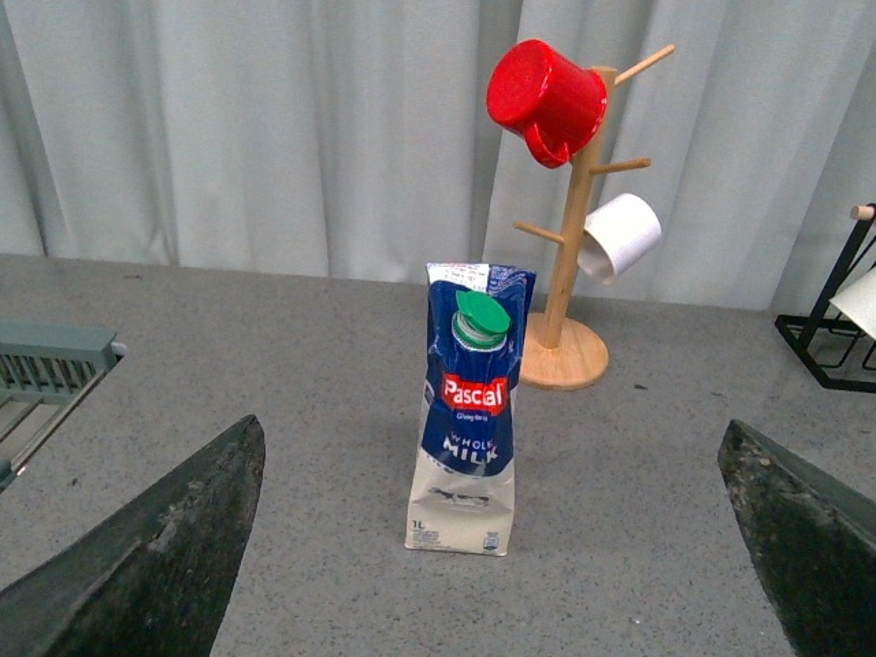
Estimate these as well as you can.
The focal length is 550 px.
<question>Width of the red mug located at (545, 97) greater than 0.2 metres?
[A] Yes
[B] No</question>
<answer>B</answer>
